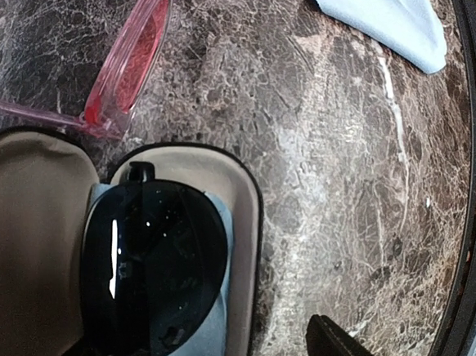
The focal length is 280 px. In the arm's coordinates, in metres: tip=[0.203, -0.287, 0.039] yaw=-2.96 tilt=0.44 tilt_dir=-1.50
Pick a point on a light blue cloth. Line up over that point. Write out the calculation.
Light blue cloth: at (399, 18)
Going straight down, the gripper lands at: (214, 332)
Gap right in the picture: about 0.112 m
Gap up in the picture: about 0.149 m
Picture right, in the arm's axes = (cos(yaw), sin(yaw)) = (cos(-2.96), sin(-2.96)) = (-0.984, -0.181)
Picture up, in the arm's axes = (-sin(yaw), cos(yaw)) = (0.181, -0.984)
Move = gap right * picture right + gap up * picture up = 0.112 * (-0.984, -0.181) + 0.149 * (0.181, -0.984) = (-0.083, -0.167) m
Goal = tip + move = (0.203, -0.287) + (-0.083, -0.167) = (0.120, -0.454) m
Length of the move = sqrt((-0.083)^2 + (-0.167)^2) = 0.186 m
Lined up before the move (within 0.02 m)? 0.186 >= 0.02, so no
